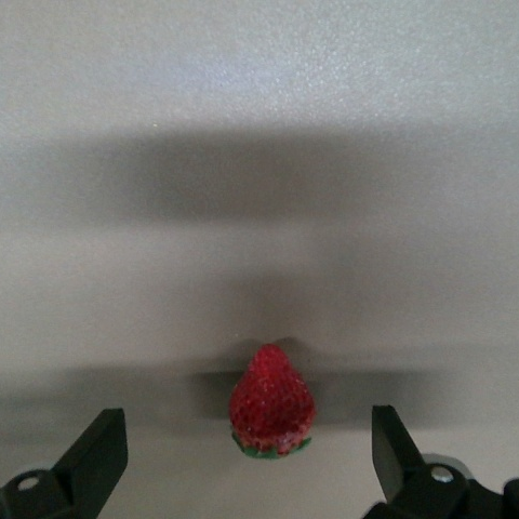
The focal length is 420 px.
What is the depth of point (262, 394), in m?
0.145
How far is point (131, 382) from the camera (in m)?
0.165
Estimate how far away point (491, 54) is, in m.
0.123
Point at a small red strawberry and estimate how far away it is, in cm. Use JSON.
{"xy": [270, 404], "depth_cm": 14.4}
